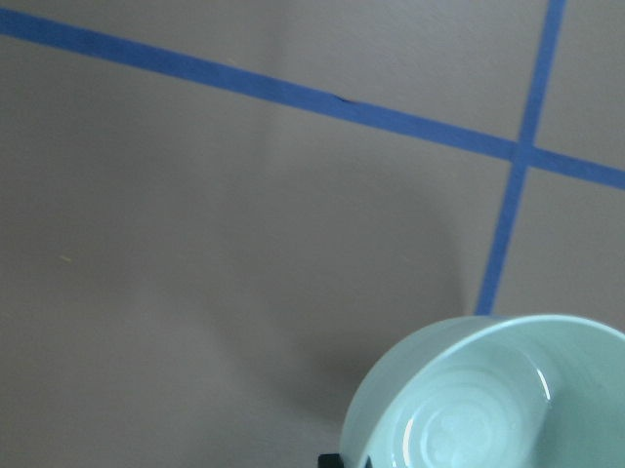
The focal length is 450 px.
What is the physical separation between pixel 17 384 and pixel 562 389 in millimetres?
234

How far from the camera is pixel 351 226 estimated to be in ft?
0.70

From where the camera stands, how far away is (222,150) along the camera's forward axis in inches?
7.71

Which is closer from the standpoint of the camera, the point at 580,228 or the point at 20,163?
the point at 20,163

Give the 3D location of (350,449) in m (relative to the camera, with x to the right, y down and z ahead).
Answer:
(0.014, 0.080, 0.168)

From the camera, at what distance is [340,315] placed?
0.709 ft

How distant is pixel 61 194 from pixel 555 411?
233mm

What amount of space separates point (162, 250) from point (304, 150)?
7.6cm

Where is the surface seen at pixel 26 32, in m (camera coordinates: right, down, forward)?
(-0.111, -0.079, 0.175)

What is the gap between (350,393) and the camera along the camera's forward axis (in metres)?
0.22

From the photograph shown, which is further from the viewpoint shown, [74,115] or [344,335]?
[344,335]

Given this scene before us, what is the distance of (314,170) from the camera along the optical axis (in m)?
0.20

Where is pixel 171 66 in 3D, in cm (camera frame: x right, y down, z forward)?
(-5.8, -7.0, 18.7)

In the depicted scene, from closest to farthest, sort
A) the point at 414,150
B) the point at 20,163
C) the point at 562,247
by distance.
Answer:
the point at 20,163
the point at 414,150
the point at 562,247

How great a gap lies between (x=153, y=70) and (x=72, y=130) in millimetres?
41

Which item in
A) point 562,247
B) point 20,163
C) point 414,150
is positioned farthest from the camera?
point 562,247

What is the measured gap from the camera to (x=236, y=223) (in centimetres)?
20.1

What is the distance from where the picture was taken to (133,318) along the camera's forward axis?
19.6 cm

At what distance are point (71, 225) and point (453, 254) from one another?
0.572 ft

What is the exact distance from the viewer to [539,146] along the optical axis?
0.751ft

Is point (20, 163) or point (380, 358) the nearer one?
point (20, 163)

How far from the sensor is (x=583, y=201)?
0.24 metres
